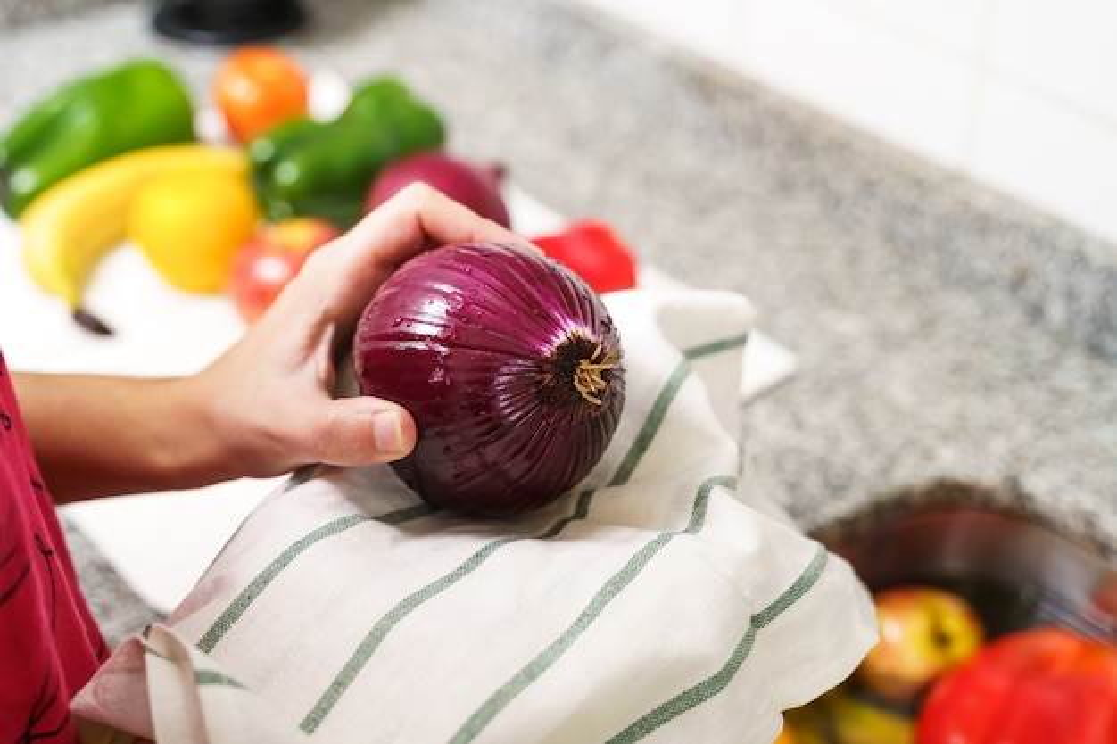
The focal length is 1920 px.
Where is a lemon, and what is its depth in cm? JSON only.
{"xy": [193, 227], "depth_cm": 105.1}
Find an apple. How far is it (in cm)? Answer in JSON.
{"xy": [918, 639], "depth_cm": 93.4}
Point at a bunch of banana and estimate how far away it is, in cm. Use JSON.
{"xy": [102, 214], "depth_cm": 110.0}
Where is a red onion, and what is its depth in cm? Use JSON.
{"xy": [493, 375], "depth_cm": 70.9}
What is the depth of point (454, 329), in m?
0.712
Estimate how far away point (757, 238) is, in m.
1.087
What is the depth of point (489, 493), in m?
0.731
